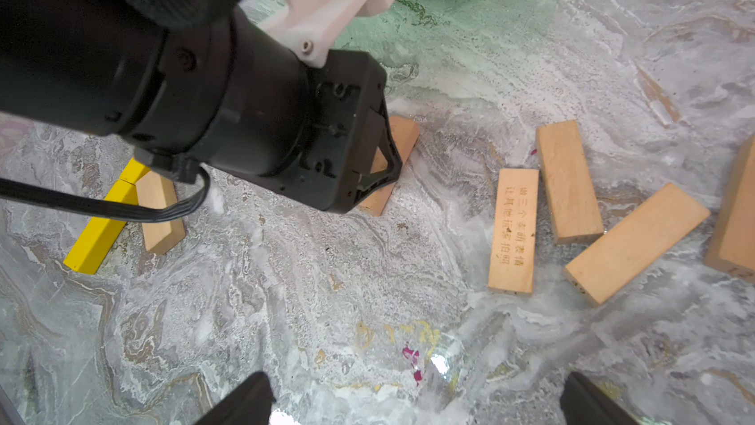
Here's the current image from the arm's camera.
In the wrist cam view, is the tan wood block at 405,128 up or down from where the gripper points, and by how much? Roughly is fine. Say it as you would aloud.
Up by four centimetres.
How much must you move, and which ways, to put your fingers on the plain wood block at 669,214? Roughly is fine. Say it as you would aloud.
Right by fourteen centimetres; up by two centimetres; forward by nine centimetres.
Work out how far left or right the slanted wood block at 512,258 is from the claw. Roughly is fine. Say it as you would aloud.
Right by six centimetres.
